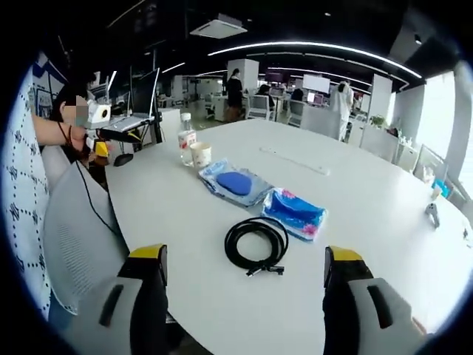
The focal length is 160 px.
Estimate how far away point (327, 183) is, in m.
0.455
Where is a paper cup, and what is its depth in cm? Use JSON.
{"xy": [201, 151], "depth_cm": 43.5}
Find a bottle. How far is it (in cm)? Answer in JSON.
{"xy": [186, 136], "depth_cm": 45.6}
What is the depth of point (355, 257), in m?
0.074
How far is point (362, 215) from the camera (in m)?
0.329
